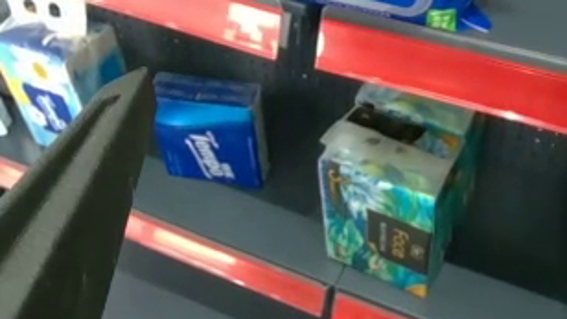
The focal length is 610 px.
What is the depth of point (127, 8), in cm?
50.1
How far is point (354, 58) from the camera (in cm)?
44.5
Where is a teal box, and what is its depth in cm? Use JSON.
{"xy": [57, 67], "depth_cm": 70.2}
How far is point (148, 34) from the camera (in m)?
0.937
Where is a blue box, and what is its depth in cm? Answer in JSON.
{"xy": [208, 120], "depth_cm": 72.0}
